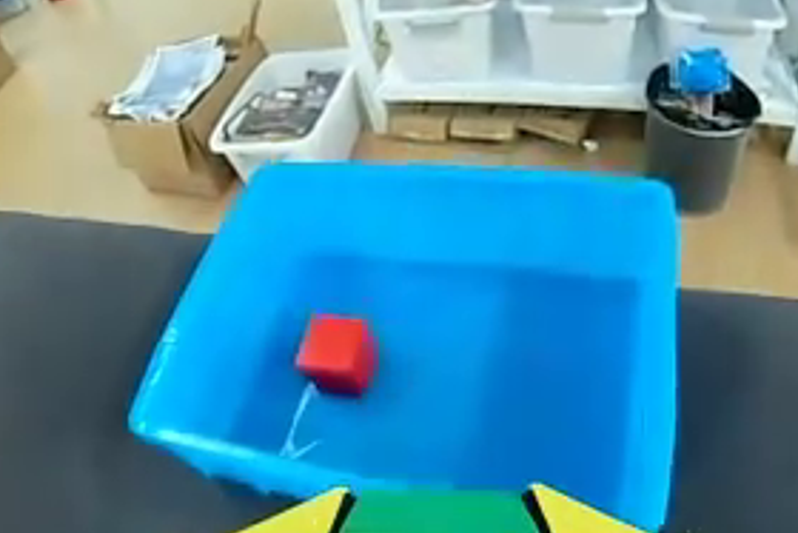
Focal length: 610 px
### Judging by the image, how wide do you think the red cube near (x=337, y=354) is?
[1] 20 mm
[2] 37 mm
[2]

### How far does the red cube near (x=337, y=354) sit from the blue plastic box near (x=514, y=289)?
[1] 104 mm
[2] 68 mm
[1]

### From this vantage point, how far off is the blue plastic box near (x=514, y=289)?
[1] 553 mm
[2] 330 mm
[2]

